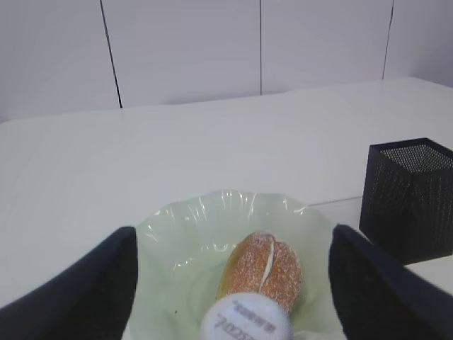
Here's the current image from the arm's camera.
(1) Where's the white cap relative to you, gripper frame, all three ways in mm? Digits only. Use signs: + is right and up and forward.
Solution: (3, -20, -9)
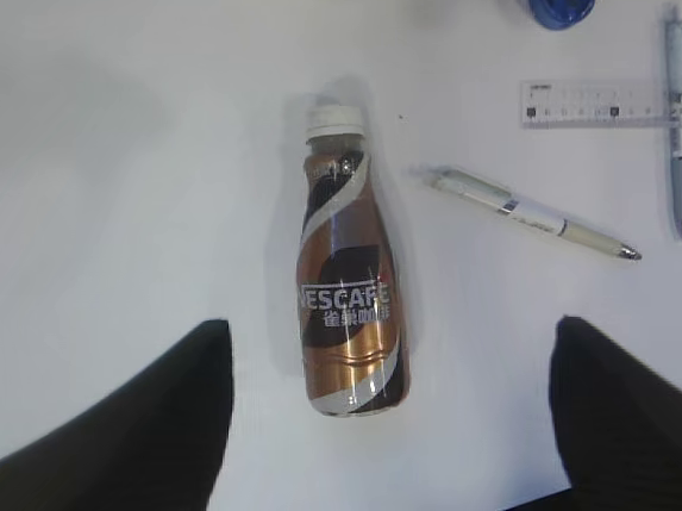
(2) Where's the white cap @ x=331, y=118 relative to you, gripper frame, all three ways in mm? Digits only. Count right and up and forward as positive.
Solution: (-31, 4, 208)
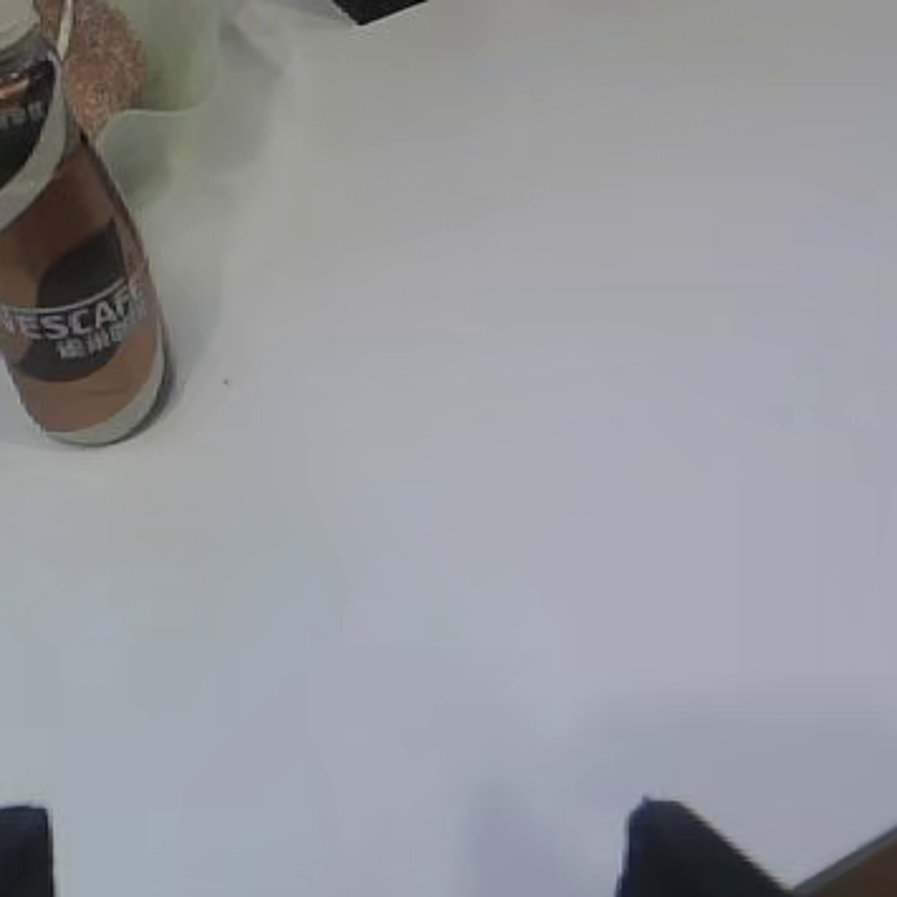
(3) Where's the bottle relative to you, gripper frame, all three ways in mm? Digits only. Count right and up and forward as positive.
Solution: (-82, 21, 293)
